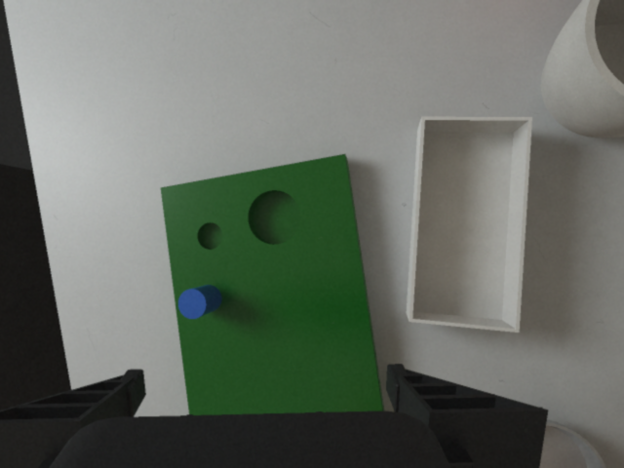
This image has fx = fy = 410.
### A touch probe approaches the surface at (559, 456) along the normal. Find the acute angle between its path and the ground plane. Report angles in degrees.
90°

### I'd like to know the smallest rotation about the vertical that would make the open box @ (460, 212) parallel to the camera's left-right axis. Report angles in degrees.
86°

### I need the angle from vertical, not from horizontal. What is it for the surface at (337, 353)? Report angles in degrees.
90°

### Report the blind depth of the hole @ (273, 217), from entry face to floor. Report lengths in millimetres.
10 mm

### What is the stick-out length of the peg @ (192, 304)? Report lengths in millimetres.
24 mm

